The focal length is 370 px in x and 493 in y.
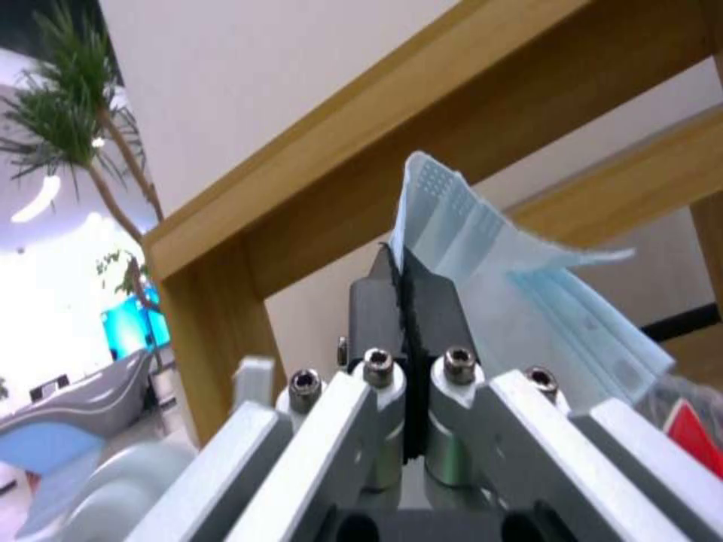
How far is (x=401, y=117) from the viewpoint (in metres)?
0.676

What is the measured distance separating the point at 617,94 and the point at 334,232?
74.6 centimetres

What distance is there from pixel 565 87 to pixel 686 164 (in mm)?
320

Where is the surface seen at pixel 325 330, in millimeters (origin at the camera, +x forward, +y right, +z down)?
(1431, -145, 175)

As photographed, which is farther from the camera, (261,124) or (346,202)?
(261,124)

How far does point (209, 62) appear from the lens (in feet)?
4.725

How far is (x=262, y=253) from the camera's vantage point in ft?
3.781

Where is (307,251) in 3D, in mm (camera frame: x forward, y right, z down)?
(1109, -167, -43)

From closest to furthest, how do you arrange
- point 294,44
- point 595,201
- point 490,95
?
point 595,201 < point 490,95 < point 294,44

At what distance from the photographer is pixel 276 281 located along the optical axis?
1.153m

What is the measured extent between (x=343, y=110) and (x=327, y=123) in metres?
0.038

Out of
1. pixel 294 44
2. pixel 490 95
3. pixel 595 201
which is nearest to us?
pixel 595 201

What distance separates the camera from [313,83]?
135.2 centimetres

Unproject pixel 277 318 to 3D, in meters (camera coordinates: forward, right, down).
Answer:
(1.462, -0.342, 0.142)

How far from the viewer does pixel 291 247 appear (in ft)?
3.675

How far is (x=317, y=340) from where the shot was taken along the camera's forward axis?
144.6cm

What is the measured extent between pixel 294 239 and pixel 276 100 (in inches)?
20.38

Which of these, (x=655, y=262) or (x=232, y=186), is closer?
(x=232, y=186)

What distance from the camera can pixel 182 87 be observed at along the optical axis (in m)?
1.483

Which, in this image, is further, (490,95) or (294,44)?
(294,44)

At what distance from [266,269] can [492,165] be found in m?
0.703

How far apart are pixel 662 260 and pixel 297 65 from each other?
52.05 inches

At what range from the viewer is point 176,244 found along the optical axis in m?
0.864
